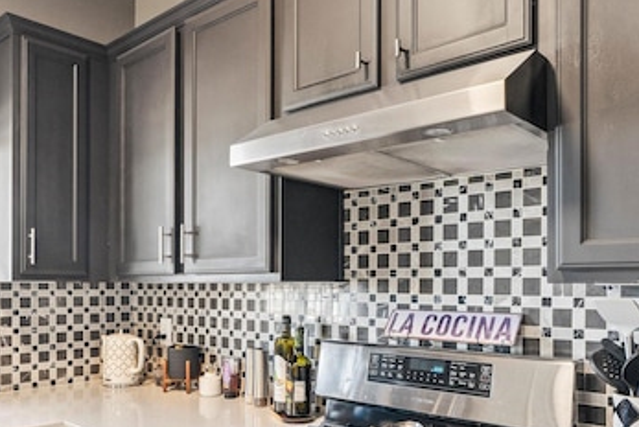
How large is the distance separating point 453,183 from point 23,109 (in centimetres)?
161

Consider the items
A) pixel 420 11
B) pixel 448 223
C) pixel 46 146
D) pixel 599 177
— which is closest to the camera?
pixel 599 177

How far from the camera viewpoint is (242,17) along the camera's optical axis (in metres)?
1.91

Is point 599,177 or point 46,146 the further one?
point 46,146

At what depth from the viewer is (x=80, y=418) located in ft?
6.11

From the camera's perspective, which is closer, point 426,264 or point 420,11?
point 420,11

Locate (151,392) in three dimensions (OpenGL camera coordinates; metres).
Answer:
(-0.67, -0.72, -2.29)

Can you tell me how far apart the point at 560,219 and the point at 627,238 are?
12cm

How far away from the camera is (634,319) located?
1339 mm

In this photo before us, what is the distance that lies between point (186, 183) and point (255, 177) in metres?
0.36

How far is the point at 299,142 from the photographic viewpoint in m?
1.42

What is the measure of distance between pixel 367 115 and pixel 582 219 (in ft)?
1.59

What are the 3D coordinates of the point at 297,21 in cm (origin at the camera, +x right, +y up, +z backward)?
(-7, 54, -174)

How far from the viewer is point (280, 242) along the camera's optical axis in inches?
69.3

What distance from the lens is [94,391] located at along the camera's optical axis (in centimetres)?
237

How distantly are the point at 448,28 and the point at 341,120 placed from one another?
33 centimetres

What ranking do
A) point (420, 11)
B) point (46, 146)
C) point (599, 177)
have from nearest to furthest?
point (599, 177)
point (420, 11)
point (46, 146)

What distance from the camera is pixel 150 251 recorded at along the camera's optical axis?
2213 millimetres

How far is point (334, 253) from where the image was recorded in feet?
6.37

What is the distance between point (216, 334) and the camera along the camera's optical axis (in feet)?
7.71

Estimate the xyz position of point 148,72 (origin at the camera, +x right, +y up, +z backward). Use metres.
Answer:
(-0.65, 0.53, -2.27)

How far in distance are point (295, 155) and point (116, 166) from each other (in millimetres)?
1223

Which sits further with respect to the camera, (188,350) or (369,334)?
(188,350)
